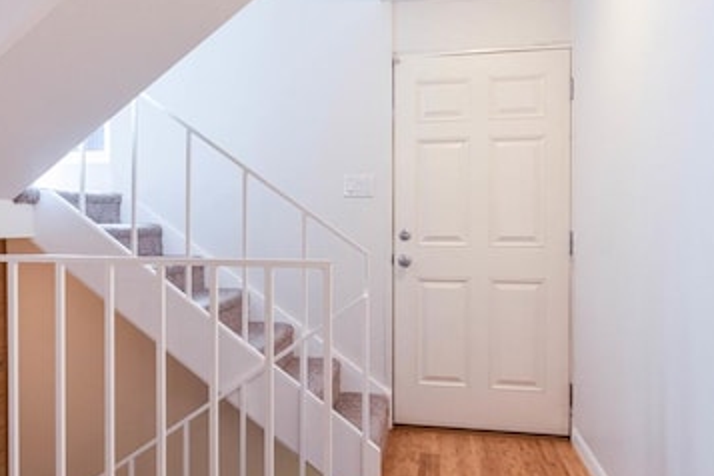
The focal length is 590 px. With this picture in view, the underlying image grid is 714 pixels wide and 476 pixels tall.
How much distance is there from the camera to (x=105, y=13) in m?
1.71

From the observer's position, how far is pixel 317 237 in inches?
129

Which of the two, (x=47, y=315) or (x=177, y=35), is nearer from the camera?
(x=177, y=35)

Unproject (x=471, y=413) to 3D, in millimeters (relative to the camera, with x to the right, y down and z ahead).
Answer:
(591, 932, 3283)

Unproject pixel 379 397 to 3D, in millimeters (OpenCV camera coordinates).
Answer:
(102, 848, 3230)

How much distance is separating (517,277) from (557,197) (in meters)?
0.46

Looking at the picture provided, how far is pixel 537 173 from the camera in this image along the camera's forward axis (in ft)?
10.6

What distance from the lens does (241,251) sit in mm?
3264

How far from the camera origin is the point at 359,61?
328cm

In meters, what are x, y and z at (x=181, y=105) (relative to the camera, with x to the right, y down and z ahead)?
(-1.04, -0.78, 3.38)

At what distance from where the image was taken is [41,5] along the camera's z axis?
1564mm

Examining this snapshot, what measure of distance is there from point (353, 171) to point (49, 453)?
228 centimetres

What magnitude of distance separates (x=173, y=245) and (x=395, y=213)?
50.8 inches

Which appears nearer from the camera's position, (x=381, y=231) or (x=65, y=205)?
(x=65, y=205)

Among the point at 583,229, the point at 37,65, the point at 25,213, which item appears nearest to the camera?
the point at 37,65

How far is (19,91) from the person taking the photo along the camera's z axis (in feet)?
5.83

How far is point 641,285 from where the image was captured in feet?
7.08

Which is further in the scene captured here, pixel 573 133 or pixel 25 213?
pixel 573 133

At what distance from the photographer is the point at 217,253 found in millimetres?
3323

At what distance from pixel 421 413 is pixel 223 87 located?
7.02 ft

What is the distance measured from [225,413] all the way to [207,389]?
0.16m

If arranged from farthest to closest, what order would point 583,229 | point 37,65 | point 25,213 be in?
1. point 583,229
2. point 25,213
3. point 37,65

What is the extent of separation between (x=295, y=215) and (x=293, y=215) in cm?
1
